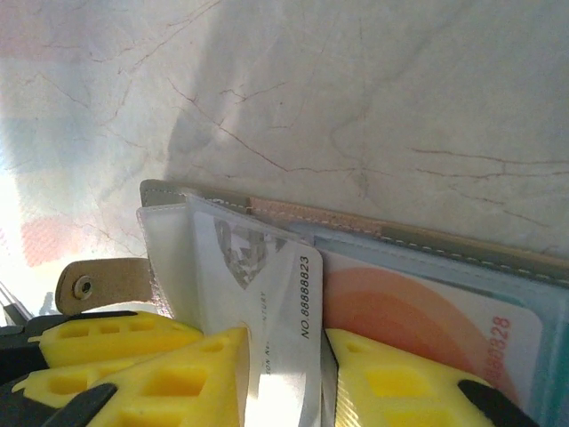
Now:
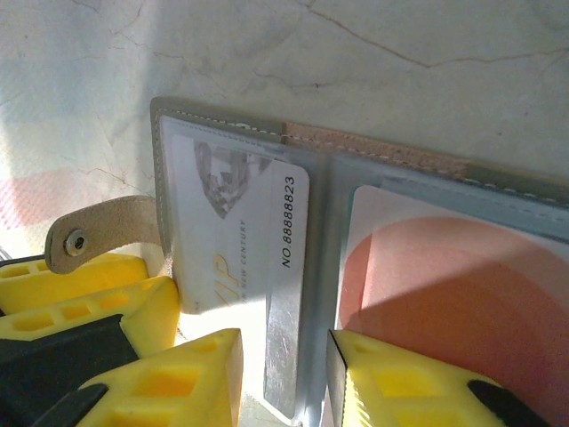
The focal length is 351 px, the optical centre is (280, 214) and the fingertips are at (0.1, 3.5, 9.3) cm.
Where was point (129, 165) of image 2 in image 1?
[111, 222]
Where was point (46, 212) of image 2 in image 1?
[47, 256]
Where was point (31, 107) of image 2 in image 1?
[37, 170]
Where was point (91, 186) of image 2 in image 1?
[83, 237]
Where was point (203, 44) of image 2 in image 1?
[158, 140]
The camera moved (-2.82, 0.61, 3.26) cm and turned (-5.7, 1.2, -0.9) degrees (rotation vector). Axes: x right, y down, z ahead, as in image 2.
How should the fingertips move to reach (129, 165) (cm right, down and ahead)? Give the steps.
Same point in image 1: (111, 222)
Lens distortion: small
With the camera's turn undone = (111, 222) rotated by (5.7, -1.2, 0.9) degrees = (101, 184)
Shift in x = 101 - 129 = -28 px
Pixels from centre = 101 - 280 = -179 px
Depth = (focal length * move right - pixels from centre * move ahead) / shift = (351 * (-2.82) - (-179) * 3.26) / (-28) = (-989.82 - (-583.54)) / (-28) = -406.28 / (-28) = 14.5 cm
Right of the camera = (x - centre x) * depth / focal length = (129 - 280) * 14.5 / 351 = -6.2 cm
Down from the camera = (y - centre y) * depth / focal length = (165 - 214) * 14.5 / 351 = -2.0 cm
Offset = (right, down, depth) - fingertips = (-6.2, -2.0, 14.5) - (0.1, 3.5, 9.3) = (-6.3, -5.5, 5.2) cm
Between the fingers? no
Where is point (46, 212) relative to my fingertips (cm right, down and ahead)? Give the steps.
Same point in image 1: (47, 256)
Lens distortion: small
With the camera's turn undone = (47, 256) rotated by (5.7, -1.2, 0.9) degrees = (37, 217)
Shift in x = 37 - 46 = -9 px, too small to triangulate
Estimated depth: about 24.2 cm
Right of the camera: about -16.3 cm
Down from the camera: about -0.2 cm
Offset = (right, down, depth) - fingertips = (-16.3, -0.2, 24.2) - (0.1, 3.5, 9.3) = (-16.4, -3.7, 14.9) cm
Between the fingers? no
